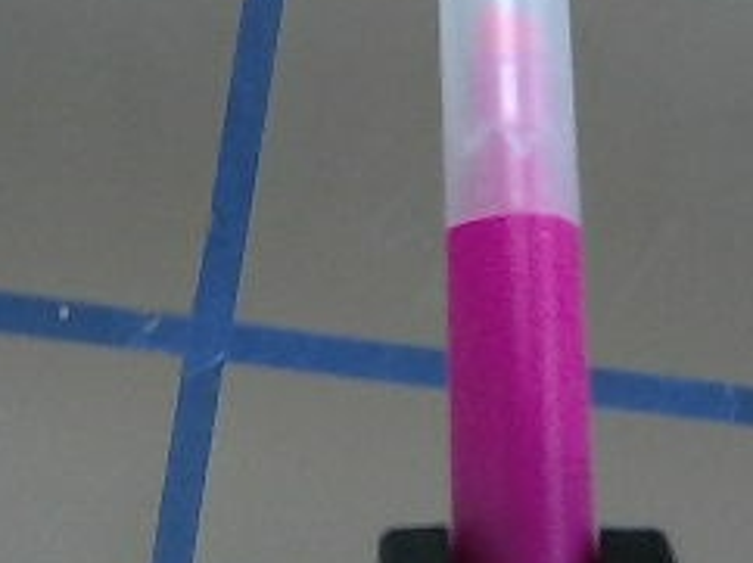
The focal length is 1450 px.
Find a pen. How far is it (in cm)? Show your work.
Location: (524, 530)
Edges: (450, 386), (587, 381)
Span in pixels = √((587 − 450)² + (386 − 381)²) = 137 px
Actual span ≈ 1.5 cm
Depth = focal length × actual span / span in pixels = 1450 × 1.5 / 137 = 15.9 cm
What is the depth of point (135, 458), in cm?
35.4
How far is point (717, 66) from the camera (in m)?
0.381
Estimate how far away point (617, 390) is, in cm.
37.4
